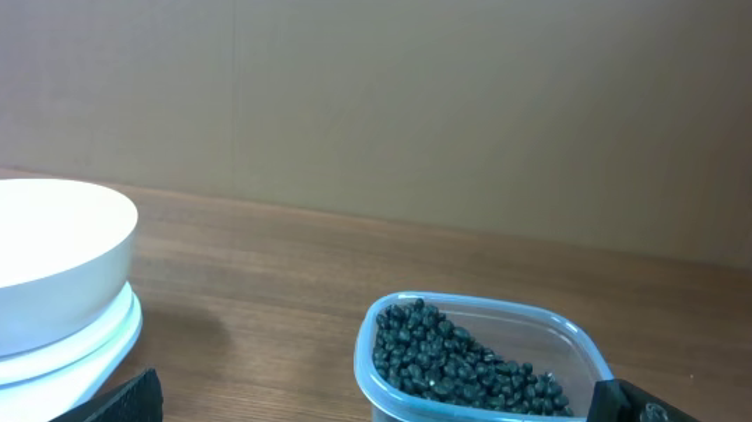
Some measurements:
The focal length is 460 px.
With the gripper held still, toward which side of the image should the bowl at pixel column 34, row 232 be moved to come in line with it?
right
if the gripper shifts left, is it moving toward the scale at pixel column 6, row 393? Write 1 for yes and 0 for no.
1
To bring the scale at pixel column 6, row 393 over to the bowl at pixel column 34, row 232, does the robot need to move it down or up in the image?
up
